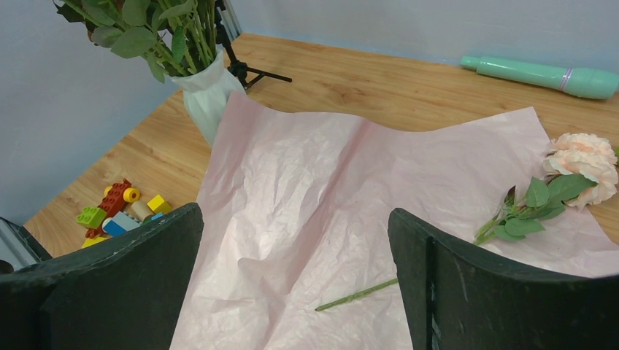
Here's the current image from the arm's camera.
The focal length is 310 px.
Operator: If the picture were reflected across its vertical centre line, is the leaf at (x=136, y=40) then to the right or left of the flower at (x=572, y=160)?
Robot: right
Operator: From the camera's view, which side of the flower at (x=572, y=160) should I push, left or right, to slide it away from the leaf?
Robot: left
